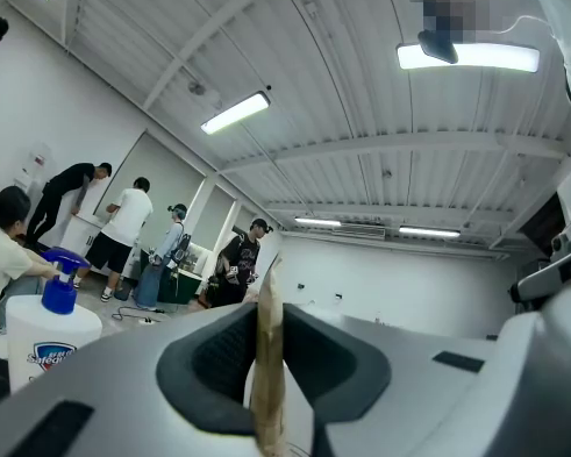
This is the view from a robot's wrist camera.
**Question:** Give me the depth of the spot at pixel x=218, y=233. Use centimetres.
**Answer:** Roughly 378.8 centimetres

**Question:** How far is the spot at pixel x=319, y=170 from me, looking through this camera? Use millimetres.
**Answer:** Roughly 2835 millimetres

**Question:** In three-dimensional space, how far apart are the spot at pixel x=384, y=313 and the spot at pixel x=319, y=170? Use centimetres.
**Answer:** Roughly 337.6 centimetres

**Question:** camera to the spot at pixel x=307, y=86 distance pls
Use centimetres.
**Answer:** Roughly 153.2 centimetres

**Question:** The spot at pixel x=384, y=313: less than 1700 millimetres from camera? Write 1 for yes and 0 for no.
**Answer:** 0

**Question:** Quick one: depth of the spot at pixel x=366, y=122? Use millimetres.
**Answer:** Roughly 1751 millimetres

